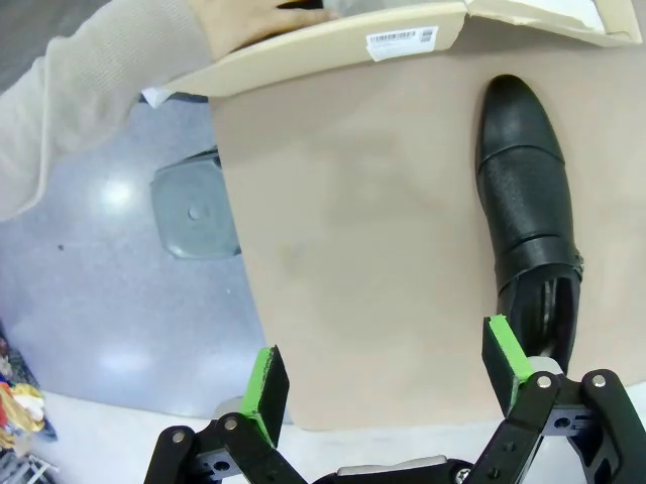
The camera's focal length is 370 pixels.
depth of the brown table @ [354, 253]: 36.0 centimeters.
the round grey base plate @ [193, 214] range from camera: 92.8 centimeters.
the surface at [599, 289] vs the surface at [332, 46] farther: The surface at [599, 289].
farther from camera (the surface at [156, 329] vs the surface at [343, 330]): The surface at [156, 329].
